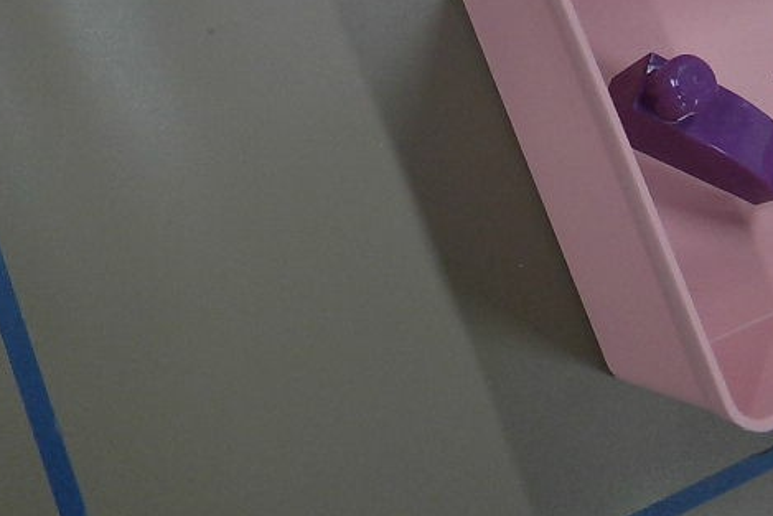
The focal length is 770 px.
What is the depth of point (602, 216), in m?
0.311
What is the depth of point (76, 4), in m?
0.349
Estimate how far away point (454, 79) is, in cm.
37.8
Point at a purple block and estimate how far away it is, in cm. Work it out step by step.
Position in the image: (679, 116)
Opposite edges: (682, 169), (720, 88)
Size in pixels = sqrt((720 - 682)**2 + (169 - 88)**2) = 89 px
True size ~ 4.2 cm
Depth = focal length * true size / size in pixels = 770 * 4.2 / 89 = 36.3 cm
